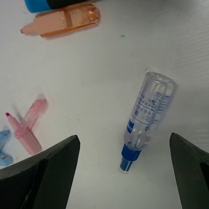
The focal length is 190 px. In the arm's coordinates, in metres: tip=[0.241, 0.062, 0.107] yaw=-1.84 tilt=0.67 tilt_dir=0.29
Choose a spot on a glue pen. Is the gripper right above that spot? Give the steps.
Glue pen: pixel (147, 115)
Where the gripper would land: (146, 117)
Gap right in the picture ~ 0.000 m
Gap up in the picture ~ 0.002 m
Picture right, in the arm's axes = (cos(yaw), sin(yaw)) = (cos(-1.84), sin(-1.84)) = (-0.266, -0.964)
Picture up, in the arm's axes = (-sin(yaw), cos(yaw)) = (0.964, -0.266)
Move = gap right * picture right + gap up * picture up = 0.000 * (-0.266, -0.964) + 0.002 * (0.964, -0.266) = (0.002, -0.001) m
New position = tip + move = (0.241, 0.062) + (0.002, -0.001) = (0.243, 0.061) m
Length of the move = sqrt(0.002**2 + (-0.001)**2) = 0.002 m
Lined up (within 0.02 m)? 0.002 < 0.02, so yes
